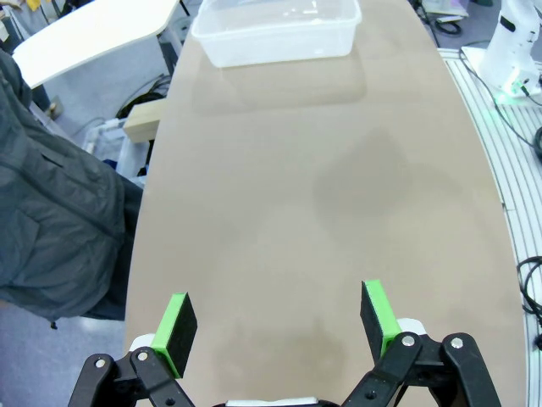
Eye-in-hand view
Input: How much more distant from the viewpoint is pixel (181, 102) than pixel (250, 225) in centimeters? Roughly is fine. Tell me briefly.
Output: 13 centimeters behind.
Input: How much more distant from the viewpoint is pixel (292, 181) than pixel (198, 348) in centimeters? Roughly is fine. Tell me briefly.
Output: 8 centimeters behind.
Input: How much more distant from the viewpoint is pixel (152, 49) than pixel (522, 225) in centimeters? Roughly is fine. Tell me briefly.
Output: 169 centimeters behind.
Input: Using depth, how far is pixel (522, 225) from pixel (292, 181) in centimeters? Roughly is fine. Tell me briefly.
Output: Close to 51 centimeters.
